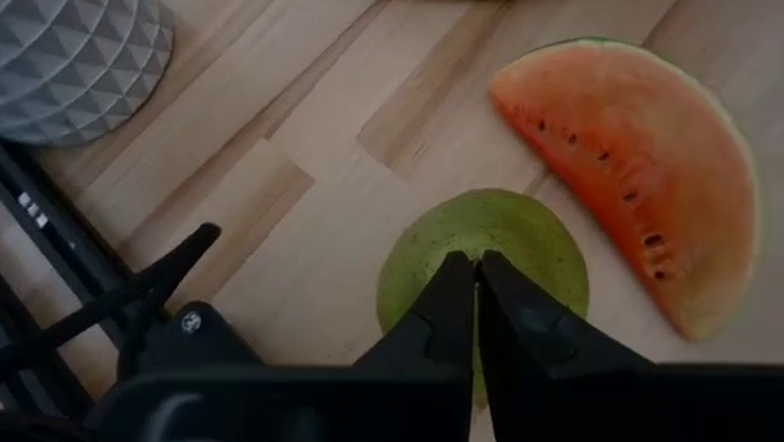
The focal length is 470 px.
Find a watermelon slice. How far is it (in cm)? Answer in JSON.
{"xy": [629, 128], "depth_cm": 20.1}
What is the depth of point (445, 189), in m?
0.239
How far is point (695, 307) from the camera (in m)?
0.189
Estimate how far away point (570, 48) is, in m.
0.214
